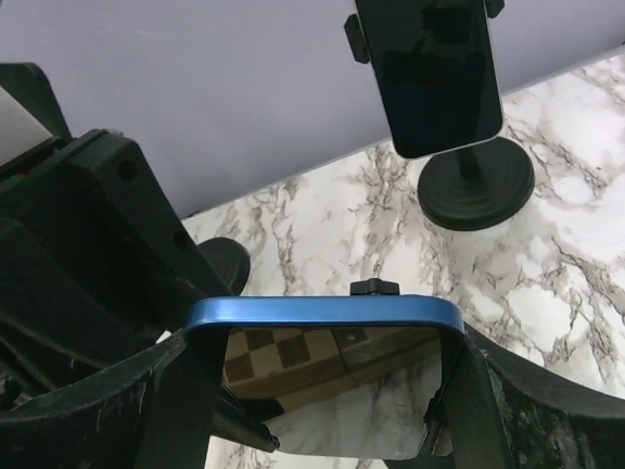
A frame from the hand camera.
Q: What is the separation between the fingertips and the phone at (430, 48)? Measure in inches. Format: JSON
A: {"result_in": 7.3}
